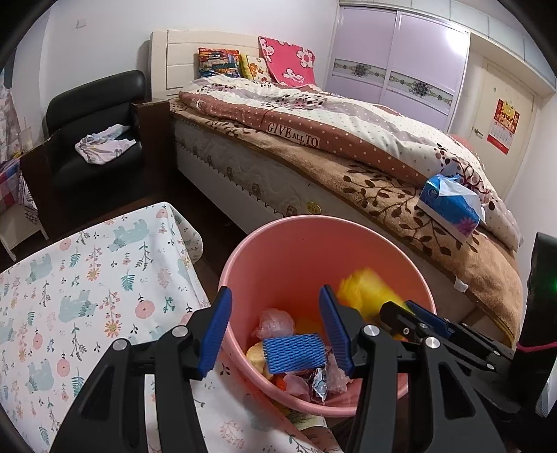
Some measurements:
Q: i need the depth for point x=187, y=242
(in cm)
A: 39.5 centimeters.
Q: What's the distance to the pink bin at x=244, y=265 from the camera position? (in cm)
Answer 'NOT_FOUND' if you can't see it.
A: 21.4 centimeters.
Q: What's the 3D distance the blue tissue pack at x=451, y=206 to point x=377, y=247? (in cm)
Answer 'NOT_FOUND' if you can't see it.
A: 21.2 centimeters.
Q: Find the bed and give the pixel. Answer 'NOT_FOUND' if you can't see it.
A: x=348, y=153
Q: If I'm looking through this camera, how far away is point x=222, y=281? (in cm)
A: 17.6 centimeters.
